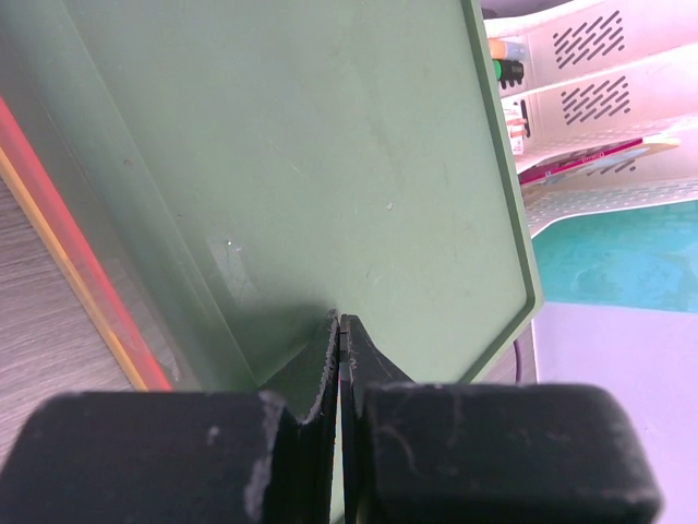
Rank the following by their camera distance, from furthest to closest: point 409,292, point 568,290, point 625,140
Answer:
1. point 568,290
2. point 625,140
3. point 409,292

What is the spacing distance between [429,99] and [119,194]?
0.13 m

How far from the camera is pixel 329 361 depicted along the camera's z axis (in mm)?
99

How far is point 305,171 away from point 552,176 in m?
0.46

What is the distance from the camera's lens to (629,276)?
529 mm

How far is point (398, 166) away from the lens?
167 millimetres

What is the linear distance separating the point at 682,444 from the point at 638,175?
0.43 m

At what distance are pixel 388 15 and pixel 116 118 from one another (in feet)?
0.37

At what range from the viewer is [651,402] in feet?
2.23

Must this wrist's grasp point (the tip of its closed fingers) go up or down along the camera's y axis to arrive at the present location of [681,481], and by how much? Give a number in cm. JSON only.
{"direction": "down", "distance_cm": 32.9}

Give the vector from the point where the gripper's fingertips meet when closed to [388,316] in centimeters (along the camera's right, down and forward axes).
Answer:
(1.8, 0.2, 1.7)

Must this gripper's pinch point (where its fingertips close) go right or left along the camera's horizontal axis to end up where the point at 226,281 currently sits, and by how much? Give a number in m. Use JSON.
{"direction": "left", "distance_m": 0.032}

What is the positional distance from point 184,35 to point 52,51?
0.101 ft

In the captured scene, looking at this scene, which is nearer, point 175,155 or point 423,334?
point 175,155

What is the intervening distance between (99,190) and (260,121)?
0.157 feet

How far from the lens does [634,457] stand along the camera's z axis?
31 millimetres

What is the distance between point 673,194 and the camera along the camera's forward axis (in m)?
0.50

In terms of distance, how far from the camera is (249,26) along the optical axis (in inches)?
4.83

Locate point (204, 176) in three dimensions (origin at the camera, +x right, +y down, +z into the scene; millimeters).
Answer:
(-40, -24, 116)

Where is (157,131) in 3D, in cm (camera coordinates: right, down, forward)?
(-4.9, -3.4, 10.8)

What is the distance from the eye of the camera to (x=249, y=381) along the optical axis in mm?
127

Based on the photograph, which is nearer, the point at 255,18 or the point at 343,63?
the point at 255,18

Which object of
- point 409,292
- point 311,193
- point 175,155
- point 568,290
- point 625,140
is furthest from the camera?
point 568,290

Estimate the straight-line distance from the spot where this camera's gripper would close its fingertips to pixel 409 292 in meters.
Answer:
0.04

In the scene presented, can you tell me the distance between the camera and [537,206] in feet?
1.96

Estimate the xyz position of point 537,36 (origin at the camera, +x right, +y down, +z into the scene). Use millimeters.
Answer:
(267, -324, 604)
